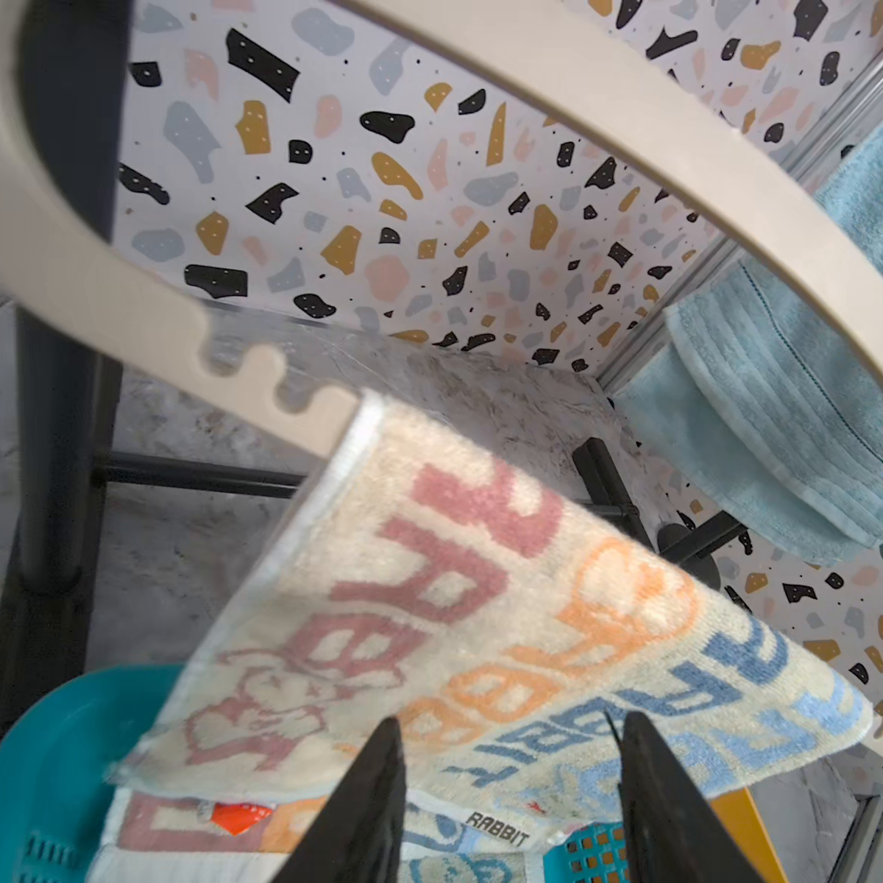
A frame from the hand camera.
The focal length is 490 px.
end effector advance needed to reach the basket at (x=45, y=795): 4.5cm.
lateral correction for the basket at (x=45, y=795): Left.
fingertip plane to the light-blue towel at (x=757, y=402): 34.2cm.
sideways offset of the light-blue towel from fingertips: Right: 21.5cm.
the basket at (x=45, y=795) above/below tool axis (wrist cam): Down: 9.2cm.
